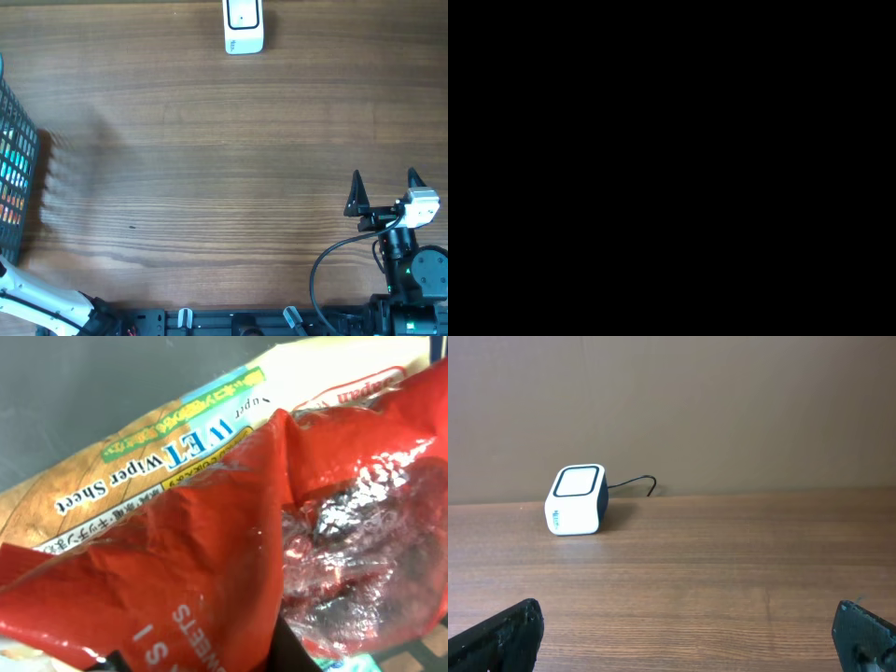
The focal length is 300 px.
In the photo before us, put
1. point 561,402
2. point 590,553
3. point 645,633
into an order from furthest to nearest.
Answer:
point 561,402 > point 590,553 > point 645,633

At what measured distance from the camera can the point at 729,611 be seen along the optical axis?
13.24 inches

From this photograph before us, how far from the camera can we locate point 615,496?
66.5 cm

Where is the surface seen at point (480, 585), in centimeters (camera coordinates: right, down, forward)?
(-26.1, 11.0, 42.5)

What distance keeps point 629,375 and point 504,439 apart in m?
0.29

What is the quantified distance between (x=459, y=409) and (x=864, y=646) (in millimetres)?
751

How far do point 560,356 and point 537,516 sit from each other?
0.30 m

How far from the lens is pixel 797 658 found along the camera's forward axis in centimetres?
27.6

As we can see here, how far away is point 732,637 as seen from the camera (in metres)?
0.30

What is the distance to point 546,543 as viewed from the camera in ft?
1.67

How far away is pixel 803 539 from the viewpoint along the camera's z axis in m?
0.45

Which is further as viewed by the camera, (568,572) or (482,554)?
(482,554)

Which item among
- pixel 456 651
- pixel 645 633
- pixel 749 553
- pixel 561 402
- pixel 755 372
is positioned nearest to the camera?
pixel 456 651

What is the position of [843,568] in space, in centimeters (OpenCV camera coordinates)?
(22.2, 8.4, 37.9)

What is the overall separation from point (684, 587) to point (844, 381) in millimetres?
458

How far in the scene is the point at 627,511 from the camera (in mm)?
589

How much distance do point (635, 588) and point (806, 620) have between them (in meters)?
0.20

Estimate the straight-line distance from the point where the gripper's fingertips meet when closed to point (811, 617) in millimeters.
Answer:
279

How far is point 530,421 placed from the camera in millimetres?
613

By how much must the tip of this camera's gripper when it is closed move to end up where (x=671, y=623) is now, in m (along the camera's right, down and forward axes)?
(-0.005, 0.095, 0.235)

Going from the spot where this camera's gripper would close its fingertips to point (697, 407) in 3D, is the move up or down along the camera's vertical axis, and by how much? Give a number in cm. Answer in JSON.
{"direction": "up", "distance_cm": 21.6}

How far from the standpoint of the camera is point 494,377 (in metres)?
0.58

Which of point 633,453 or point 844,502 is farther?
point 633,453

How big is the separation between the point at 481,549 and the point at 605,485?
22.5 cm

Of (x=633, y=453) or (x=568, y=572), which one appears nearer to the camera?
(x=568, y=572)

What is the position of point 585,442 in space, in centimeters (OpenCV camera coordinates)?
(-17.3, -12.4, 62.0)

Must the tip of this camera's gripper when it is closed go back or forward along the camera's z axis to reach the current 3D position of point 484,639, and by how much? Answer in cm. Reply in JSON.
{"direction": "back", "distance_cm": 2.3}
